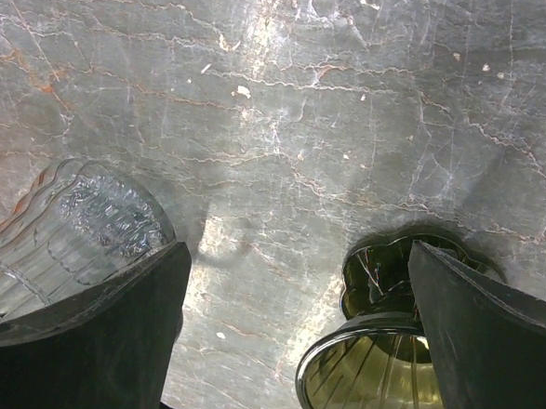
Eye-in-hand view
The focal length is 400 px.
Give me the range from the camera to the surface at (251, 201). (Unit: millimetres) Roughly 249 millimetres
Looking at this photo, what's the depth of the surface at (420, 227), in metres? Roughly 0.217 metres
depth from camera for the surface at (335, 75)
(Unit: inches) Roughly 7.6 inches
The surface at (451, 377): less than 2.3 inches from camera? No
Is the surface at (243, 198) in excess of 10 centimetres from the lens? Yes
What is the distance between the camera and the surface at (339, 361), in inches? Roughly 8.1 inches
